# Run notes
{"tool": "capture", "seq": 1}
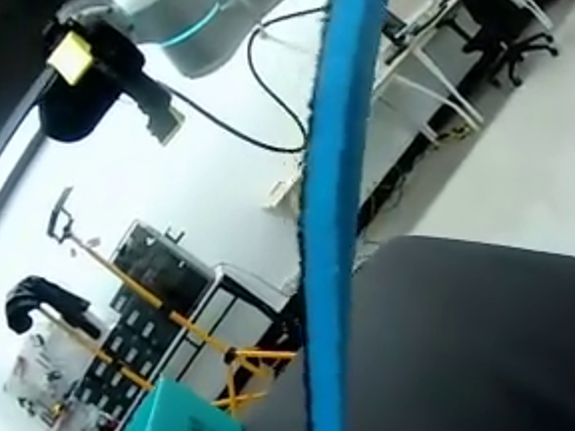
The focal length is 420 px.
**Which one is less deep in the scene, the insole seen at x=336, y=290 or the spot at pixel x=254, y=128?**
The insole seen at x=336, y=290, by the look of it.

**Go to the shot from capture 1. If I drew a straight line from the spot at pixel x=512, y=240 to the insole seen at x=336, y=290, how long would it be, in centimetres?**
Roughly 184 cm.

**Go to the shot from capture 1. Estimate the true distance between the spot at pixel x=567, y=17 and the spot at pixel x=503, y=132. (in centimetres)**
Roughly 161 cm.

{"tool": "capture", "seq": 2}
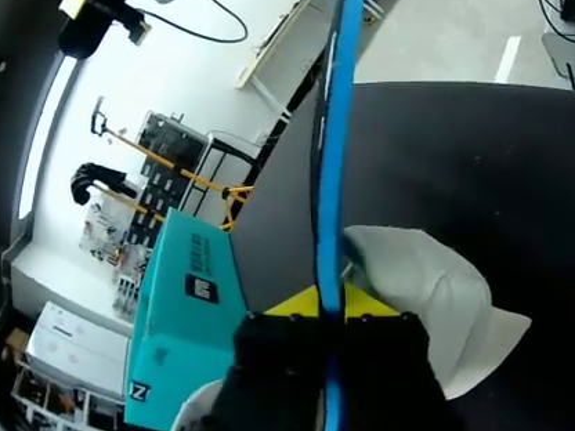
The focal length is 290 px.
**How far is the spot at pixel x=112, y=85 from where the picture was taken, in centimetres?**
The depth is 243 cm.

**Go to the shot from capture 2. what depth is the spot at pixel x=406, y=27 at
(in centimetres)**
Depth: 183 cm.

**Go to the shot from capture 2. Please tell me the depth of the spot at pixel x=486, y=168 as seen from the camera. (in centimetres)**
Depth: 19 cm.

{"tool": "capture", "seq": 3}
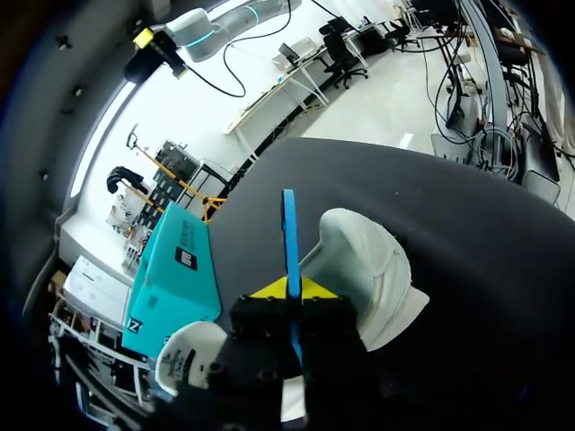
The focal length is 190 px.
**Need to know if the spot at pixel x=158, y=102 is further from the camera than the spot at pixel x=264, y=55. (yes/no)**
no

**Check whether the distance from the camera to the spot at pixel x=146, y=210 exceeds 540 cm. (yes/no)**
no

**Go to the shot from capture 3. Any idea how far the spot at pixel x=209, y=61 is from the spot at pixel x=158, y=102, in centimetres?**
Best guess: 101 cm.

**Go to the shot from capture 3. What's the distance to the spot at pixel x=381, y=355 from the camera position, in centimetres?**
12 cm or so.

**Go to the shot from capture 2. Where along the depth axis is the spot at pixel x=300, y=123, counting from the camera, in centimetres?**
About 59 cm.

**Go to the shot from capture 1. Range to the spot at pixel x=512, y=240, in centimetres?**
The camera is 163 cm from the spot at pixel x=512, y=240.

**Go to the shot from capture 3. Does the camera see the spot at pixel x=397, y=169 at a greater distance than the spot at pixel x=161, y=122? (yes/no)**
no

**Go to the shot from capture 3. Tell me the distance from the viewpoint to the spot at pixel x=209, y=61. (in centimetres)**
Depth: 204 cm.

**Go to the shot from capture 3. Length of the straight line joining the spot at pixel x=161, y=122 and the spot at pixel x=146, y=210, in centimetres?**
135 cm

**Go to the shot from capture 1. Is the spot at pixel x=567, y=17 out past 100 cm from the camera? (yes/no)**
yes

